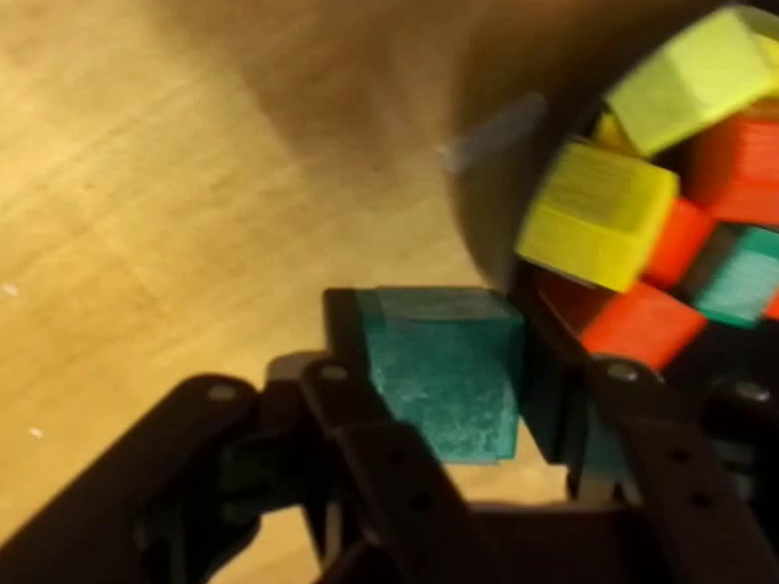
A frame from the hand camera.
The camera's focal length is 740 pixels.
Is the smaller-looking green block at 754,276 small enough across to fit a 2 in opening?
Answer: yes
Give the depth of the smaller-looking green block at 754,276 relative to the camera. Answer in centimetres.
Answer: roughly 24.4 cm
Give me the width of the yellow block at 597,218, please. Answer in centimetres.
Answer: roughly 3.8 cm
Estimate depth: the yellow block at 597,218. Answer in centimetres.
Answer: roughly 22.3 cm
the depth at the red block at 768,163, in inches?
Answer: roughly 8.7 in
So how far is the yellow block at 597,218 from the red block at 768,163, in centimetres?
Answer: roughly 5.2 cm
